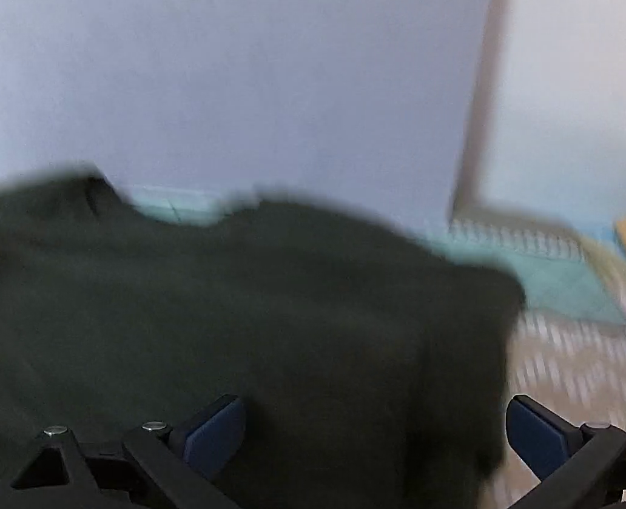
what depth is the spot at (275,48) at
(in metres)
about 0.303 metres
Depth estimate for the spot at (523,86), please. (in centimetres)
about 36.1 centimetres
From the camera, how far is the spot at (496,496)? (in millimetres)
about 149 millimetres
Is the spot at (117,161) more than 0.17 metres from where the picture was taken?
yes
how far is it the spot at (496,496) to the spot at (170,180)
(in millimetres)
about 315 millimetres
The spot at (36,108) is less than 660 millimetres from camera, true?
yes
